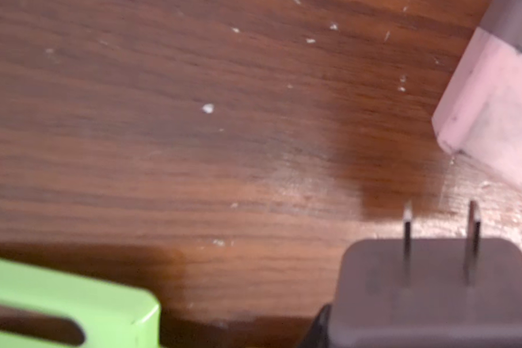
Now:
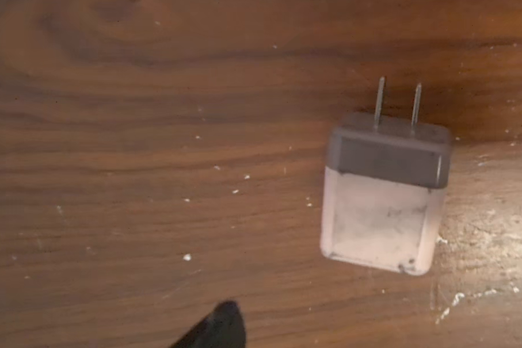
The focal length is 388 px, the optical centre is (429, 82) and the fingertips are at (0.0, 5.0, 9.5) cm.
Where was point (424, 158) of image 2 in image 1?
out of view
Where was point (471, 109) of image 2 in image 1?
out of view
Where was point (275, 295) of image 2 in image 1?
[315, 188]
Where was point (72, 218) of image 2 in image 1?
out of view
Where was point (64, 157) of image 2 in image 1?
out of view
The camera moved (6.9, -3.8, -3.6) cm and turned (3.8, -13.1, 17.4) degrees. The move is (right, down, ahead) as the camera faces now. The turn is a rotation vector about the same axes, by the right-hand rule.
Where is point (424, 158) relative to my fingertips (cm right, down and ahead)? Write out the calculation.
Match in image 1: out of view, so can't triangulate
Depth by eye ≈ 12.5 cm
Right of the camera ≈ -0.2 cm
Down from the camera ≈ 2.3 cm
Offset = (right, down, depth) − fingertips = (-0.2, 2.3, 12.5) − (0.0, 5.0, 9.5) = (-0.2, -2.7, 3.0) cm
Is that point where the fingertips would close? no
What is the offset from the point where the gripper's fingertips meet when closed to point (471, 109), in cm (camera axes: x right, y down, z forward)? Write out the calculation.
Match in image 1: out of view, so can't triangulate
Depth by eye ≈ 14.7 cm
Right of the camera = (x − centre x) × depth ÷ focal length = (471 − 429) × 14.7 ÷ 388 = 1.6 cm
Down from the camera = (y − centre y) × depth ÷ focal length = (109 − 82) × 14.7 ÷ 388 = 1.0 cm
Offset = (right, down, depth) − fingertips = (1.6, 1.0, 14.7) − (0.0, 5.0, 9.5) = (1.6, -4.0, 5.2) cm
Is that point where the fingertips would close? no
